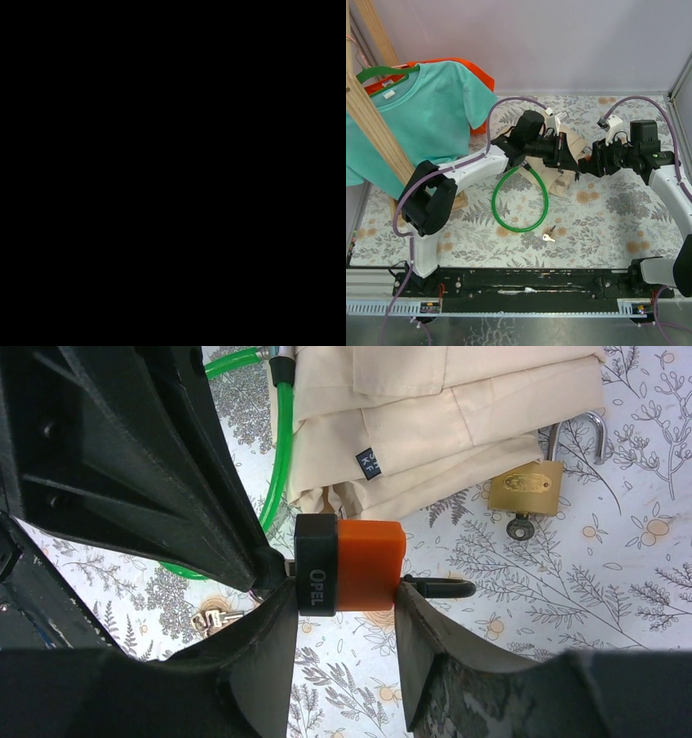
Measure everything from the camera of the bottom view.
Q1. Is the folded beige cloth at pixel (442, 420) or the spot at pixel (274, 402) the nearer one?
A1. the folded beige cloth at pixel (442, 420)

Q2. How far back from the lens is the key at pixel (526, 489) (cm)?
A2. 25.6 cm

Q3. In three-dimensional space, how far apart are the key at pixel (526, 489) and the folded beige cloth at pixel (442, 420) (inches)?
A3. 3.1 in

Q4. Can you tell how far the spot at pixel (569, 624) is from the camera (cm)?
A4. 26.0 cm

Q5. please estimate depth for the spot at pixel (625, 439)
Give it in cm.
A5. 25.4 cm

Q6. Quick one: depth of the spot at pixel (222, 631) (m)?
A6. 0.091 m

